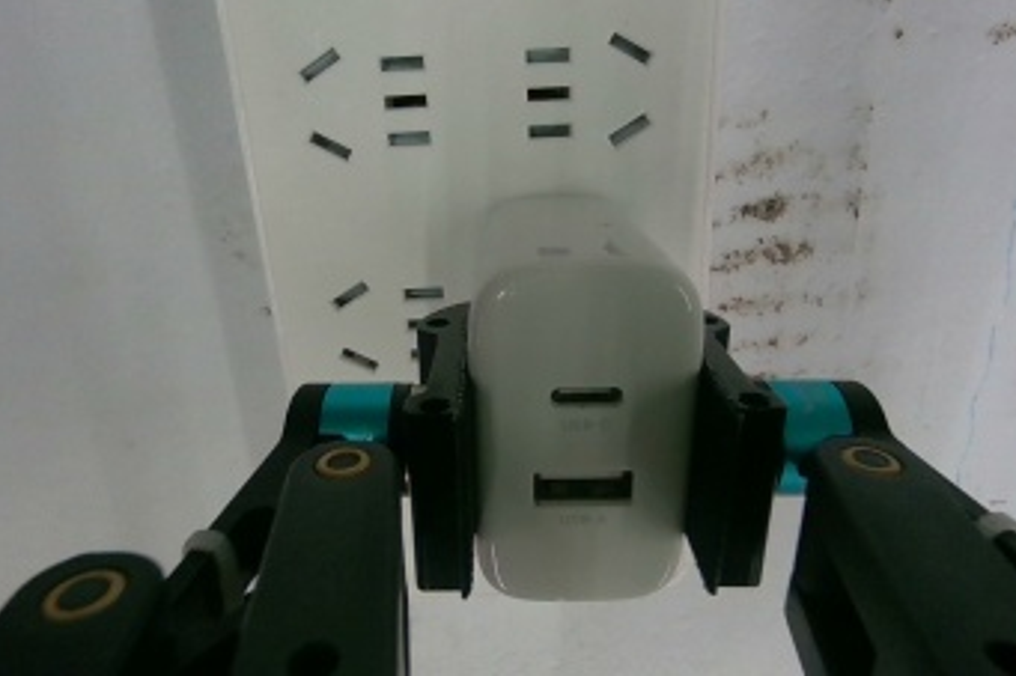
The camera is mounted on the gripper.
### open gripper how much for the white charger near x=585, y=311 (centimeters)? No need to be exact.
About 3 centimeters.

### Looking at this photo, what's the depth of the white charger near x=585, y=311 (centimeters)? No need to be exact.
Depth: 8 centimeters.

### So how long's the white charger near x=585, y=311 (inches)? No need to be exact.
I'd guess 3 inches.

